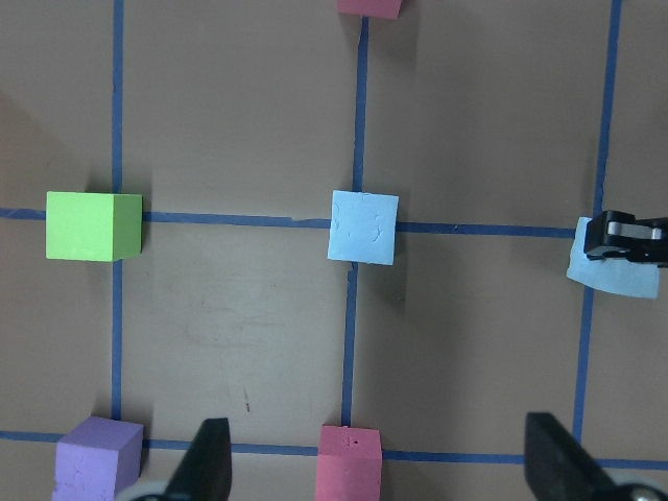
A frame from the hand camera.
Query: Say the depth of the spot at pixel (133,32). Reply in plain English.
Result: Roughly 471 millimeters.
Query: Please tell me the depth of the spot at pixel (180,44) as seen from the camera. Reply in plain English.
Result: Around 472 millimeters.
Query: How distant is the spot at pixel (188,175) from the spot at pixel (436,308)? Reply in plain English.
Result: My estimate is 284 millimeters.
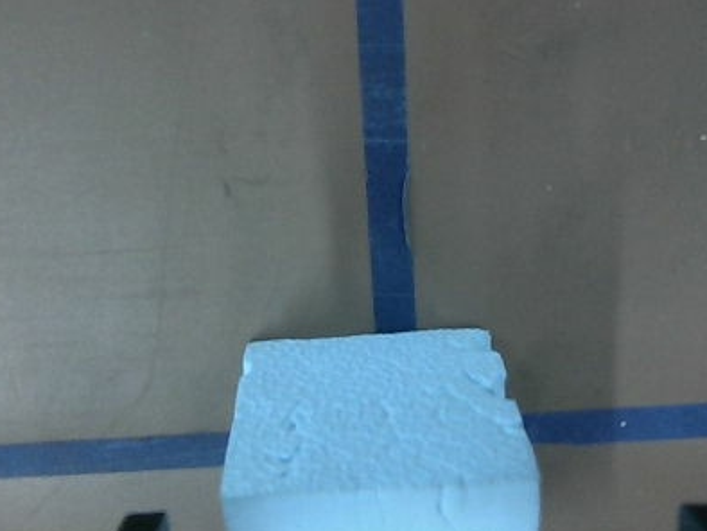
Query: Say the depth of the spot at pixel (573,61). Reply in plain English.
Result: Roughly 177 millimeters.
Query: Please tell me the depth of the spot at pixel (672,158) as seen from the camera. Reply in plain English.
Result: Around 185 millimeters.
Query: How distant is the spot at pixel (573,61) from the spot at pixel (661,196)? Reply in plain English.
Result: My estimate is 38 millimeters.
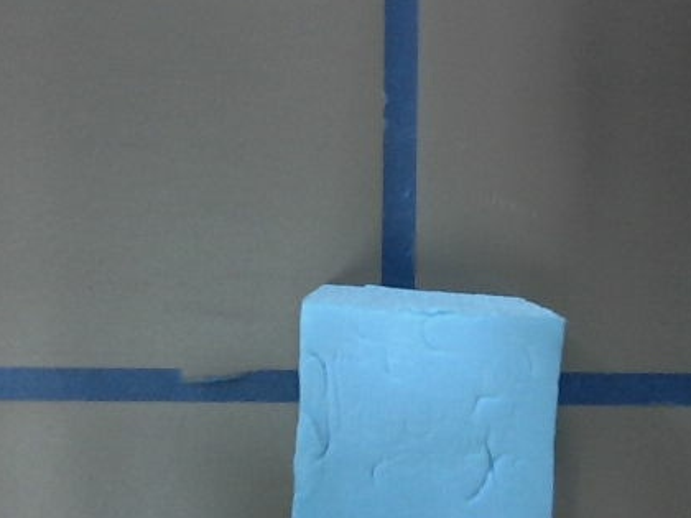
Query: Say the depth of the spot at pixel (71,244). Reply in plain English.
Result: Roughly 216 millimeters.
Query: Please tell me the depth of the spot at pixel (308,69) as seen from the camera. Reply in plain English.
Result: Around 210 millimeters.
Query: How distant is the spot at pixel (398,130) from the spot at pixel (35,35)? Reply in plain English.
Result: My estimate is 101 millimeters.
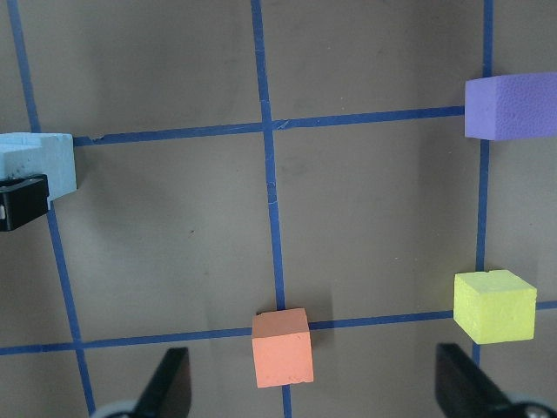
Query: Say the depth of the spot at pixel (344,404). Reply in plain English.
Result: Roughly 508 millimeters.
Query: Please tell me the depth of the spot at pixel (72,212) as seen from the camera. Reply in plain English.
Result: Around 445 millimeters.
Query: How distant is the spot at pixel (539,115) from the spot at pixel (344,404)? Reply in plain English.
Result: My estimate is 396 millimeters.
